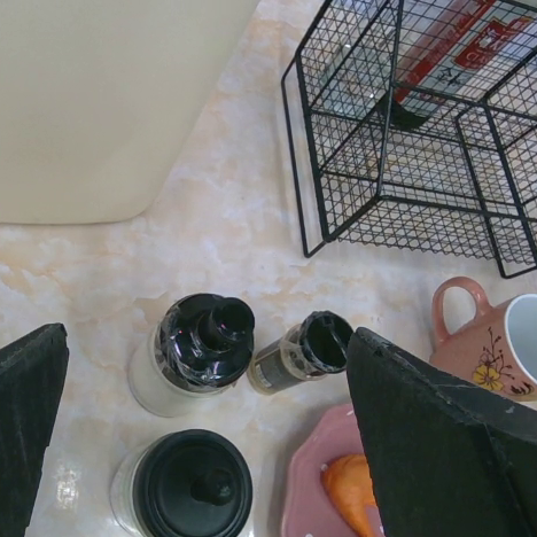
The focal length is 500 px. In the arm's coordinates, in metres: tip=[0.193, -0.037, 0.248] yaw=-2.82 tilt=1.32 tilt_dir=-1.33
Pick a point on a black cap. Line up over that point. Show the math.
Black cap: at (192, 482)
Spot straight below the gripper: (106, 438)
Error right in the image ≈ 0.034 m
Error up in the image ≈ -0.034 m
Image right, in the arm's axes = (cos(yaw), sin(yaw)) = (cos(-2.82), sin(-2.82)) = (-0.949, -0.316)
Image up, in the arm's axes = (-sin(yaw), cos(yaw)) = (0.316, -0.949)
Move = error right · image right + error up · image up = 0.034 · (-0.949, -0.316) + (-0.034) · (0.316, -0.949) = (-0.043, 0.022) m
Goal = tip + move = (0.193, -0.037) + (-0.043, 0.022) = (0.150, -0.015) m
Length of the move = √((-0.043)² + 0.022²) = 0.048 m
Lined up before the move (within 0.02 m)? 0.048 ≥ 0.02, so no
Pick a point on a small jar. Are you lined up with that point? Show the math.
Small jar: at (303, 356)
Spot straight below the gripper: (106, 438)
Error right in the image ≈ 0.111 m
Error up in the image ≈ 0.043 m
Image right, in the arm's axes = (cos(yaw), sin(yaw)) = (cos(-2.82), sin(-2.82)) = (-0.949, -0.316)
Image up, in the arm's axes = (-sin(yaw), cos(yaw)) = (0.316, -0.949)
Move = error right · image right + error up · image up = 0.111 · (-0.949, -0.316) + 0.043 · (0.316, -0.949) = (-0.092, -0.076) m
Goal = tip + move = (0.193, -0.037) + (-0.092, -0.076) = (0.101, -0.113) m
Length of the move = √((-0.092)² + (-0.076)²) = 0.119 m
Lined up (within 0.02 m)? 0.119 ≥ 0.02, so no
